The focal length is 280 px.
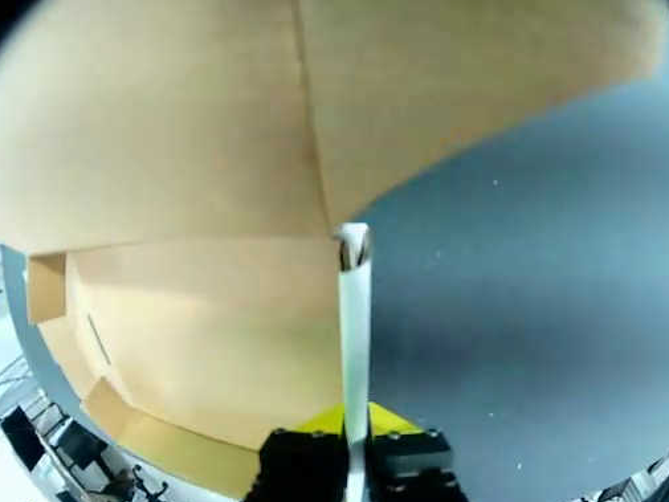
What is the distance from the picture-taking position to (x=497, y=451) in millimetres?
116

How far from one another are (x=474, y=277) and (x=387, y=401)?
7.6 cm

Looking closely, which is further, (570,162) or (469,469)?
(469,469)

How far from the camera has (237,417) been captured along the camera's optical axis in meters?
0.13

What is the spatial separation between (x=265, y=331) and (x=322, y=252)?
0.143 feet

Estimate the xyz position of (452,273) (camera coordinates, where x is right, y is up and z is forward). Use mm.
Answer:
(51, -9, 113)

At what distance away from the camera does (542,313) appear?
10.5cm

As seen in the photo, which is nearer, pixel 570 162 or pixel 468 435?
pixel 570 162

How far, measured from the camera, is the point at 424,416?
0.12 metres

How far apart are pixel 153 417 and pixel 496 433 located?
243 mm

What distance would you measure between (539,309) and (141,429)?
274mm

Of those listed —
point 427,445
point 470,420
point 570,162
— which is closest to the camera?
point 427,445

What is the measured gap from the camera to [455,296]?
0.372 feet

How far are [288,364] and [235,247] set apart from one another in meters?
0.06

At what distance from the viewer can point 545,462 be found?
0.359ft

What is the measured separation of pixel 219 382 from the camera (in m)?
0.13

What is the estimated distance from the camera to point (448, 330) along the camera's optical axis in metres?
0.12

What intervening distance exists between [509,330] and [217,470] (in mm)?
188

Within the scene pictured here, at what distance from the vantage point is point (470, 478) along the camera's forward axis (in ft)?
0.40

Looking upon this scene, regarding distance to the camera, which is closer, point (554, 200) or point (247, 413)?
point (554, 200)

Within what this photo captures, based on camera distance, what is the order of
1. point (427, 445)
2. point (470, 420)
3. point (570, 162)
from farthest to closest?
point (470, 420)
point (570, 162)
point (427, 445)

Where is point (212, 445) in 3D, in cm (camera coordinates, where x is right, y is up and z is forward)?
(-8.5, -12.5, 13.8)

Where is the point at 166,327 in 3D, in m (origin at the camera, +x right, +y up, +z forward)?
(-0.091, -0.037, 0.125)
